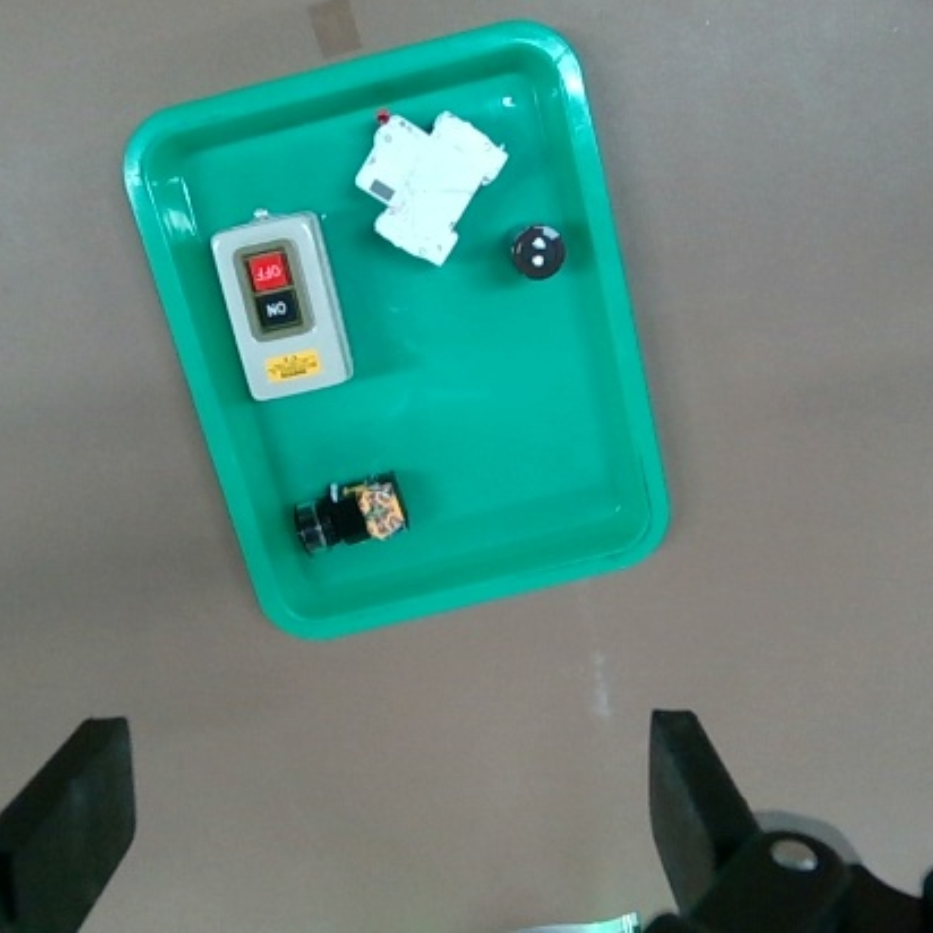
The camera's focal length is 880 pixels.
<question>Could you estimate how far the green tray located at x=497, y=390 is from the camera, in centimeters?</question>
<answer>Depth: 55.2 centimeters.</answer>
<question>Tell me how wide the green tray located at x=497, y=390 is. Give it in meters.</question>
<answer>My estimate is 0.260 meters.</answer>
